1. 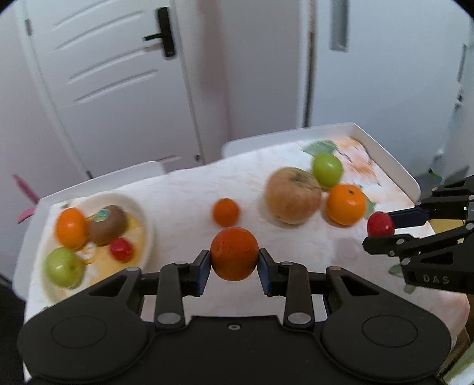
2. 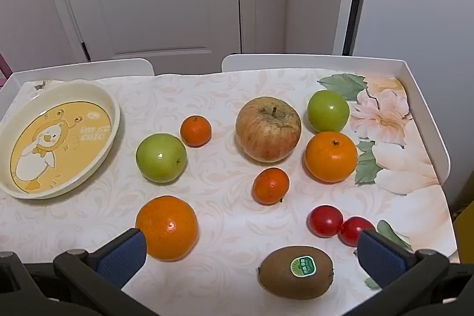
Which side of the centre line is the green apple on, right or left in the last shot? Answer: left
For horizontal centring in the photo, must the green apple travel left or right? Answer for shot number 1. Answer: right
